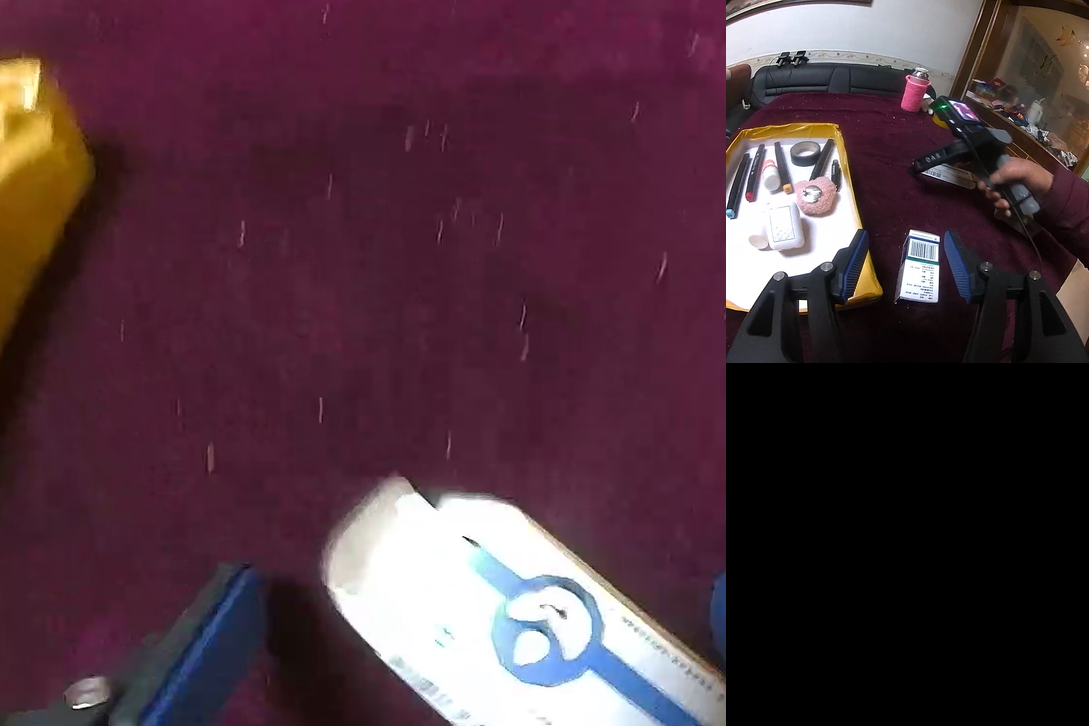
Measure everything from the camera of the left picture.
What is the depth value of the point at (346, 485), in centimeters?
I'd say 13.8 centimetres.
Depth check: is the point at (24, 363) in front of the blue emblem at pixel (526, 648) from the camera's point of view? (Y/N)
N
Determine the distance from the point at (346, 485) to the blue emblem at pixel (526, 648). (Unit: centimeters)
5.5 centimetres
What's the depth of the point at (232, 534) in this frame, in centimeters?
The camera is 14.0 centimetres from the point at (232, 534).
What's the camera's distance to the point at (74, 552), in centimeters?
I'd say 15.0 centimetres.
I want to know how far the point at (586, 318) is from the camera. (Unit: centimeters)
Around 14.0 centimetres.
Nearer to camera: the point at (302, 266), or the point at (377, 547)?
That would be the point at (377, 547).
